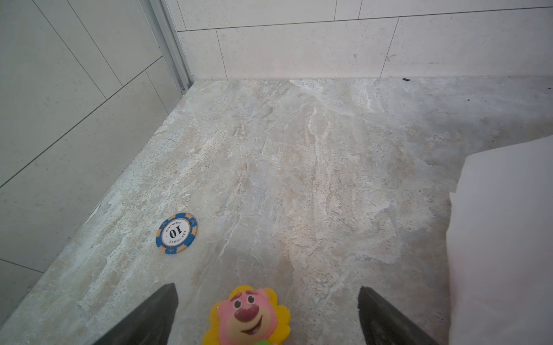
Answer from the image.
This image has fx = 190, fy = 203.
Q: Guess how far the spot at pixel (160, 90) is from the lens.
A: Around 35.3 centimeters.
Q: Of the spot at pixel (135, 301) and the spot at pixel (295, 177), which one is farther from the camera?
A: Probably the spot at pixel (295, 177).
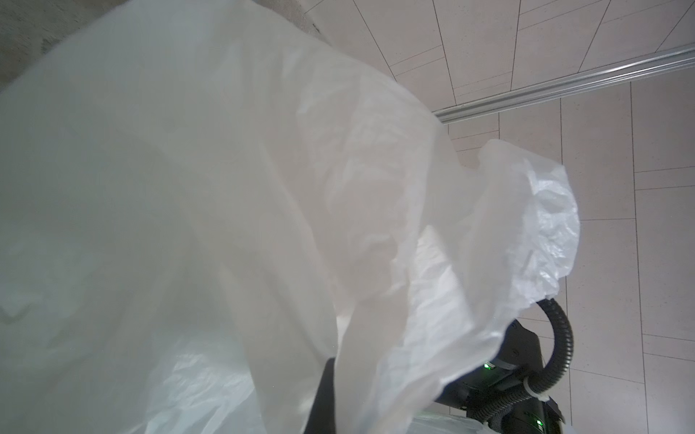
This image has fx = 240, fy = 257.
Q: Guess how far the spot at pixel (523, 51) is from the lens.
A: Around 54.6 centimeters.
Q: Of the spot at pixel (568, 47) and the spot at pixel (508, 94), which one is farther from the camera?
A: Probably the spot at pixel (508, 94).
